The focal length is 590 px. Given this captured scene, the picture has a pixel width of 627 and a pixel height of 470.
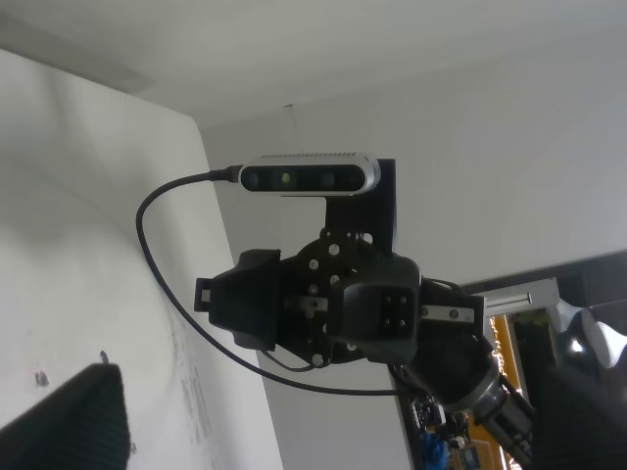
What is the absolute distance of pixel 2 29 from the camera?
44.8 cm

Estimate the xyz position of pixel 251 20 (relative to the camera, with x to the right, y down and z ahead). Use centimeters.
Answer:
(-6.1, -19.6, 53.7)

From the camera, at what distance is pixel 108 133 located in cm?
50.5

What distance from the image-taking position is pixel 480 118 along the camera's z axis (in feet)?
2.78

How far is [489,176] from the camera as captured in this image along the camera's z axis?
0.85 m

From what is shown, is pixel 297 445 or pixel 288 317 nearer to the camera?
pixel 288 317

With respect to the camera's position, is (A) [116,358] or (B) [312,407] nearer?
(A) [116,358]

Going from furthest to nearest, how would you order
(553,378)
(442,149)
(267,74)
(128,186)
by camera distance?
(442,149), (267,74), (128,186), (553,378)

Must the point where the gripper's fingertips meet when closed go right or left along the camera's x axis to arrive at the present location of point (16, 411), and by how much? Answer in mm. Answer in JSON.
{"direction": "left", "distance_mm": 155}

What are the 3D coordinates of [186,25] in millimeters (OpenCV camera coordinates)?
(-115, -184, 519)

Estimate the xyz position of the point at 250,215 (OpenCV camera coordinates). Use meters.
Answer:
(-0.097, -0.032, 0.841)

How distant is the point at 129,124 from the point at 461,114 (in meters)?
0.48

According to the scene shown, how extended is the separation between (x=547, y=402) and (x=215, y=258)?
2.144 ft

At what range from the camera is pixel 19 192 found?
13.85 inches

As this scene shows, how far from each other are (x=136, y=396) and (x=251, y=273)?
0.19 meters

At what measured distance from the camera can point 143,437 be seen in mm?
431

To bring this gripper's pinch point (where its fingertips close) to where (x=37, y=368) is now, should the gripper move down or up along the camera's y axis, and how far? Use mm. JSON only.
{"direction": "down", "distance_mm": 41}

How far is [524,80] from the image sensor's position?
83.7 cm

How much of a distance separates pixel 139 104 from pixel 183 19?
12.7 cm

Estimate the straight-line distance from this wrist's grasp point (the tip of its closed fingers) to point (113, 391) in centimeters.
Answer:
4.3

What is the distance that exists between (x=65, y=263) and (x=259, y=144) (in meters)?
0.50

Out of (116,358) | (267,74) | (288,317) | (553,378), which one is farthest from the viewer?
(267,74)

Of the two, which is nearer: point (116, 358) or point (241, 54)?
point (116, 358)

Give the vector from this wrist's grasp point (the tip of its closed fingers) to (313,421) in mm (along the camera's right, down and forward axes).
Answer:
(-12, 242, 763)

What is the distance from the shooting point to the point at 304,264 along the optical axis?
12.69 inches

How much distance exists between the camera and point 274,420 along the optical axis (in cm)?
89.0

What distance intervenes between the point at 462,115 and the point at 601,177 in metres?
0.21
